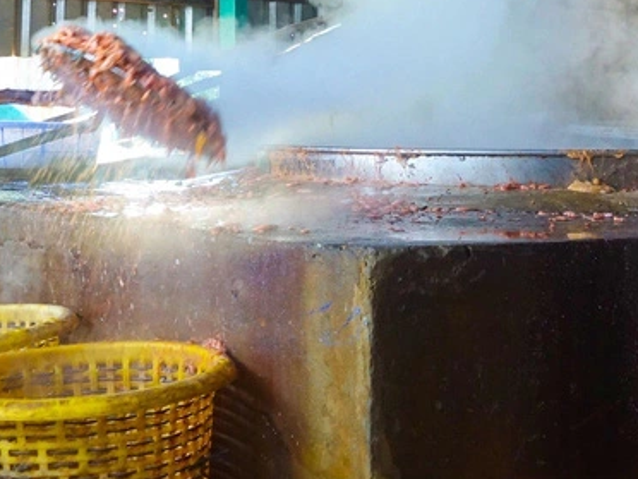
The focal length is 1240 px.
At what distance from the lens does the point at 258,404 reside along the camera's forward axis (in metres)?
3.31

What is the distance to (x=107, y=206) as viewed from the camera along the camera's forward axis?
13.8 feet

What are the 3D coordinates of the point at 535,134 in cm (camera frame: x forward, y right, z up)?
(586, 104, 50)

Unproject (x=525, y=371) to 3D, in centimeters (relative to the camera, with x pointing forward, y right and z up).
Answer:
(317, 53, -34)

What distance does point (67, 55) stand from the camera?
4395mm

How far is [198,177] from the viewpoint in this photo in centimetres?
509

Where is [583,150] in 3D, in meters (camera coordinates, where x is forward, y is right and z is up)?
(4.49, 0.97, 0.33)

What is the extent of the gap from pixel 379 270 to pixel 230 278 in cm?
59

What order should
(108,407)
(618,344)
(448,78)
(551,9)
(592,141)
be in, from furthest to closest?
(551,9) → (448,78) → (592,141) → (618,344) → (108,407)

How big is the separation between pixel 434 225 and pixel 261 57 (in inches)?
131

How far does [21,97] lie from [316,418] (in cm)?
197

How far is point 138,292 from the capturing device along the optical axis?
380 centimetres

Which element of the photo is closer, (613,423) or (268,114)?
(613,423)

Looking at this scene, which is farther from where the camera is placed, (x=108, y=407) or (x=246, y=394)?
(x=246, y=394)

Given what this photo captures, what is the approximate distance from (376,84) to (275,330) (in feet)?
10.6

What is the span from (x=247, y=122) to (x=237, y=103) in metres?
0.20

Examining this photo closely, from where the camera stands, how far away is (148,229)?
12.3ft

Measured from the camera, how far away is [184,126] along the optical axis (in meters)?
4.62

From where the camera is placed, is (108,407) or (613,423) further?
(613,423)

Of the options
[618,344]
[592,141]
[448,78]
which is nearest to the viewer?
[618,344]

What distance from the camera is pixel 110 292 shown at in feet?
12.9

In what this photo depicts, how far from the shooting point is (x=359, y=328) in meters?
2.95

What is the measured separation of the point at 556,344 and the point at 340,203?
3.48 ft
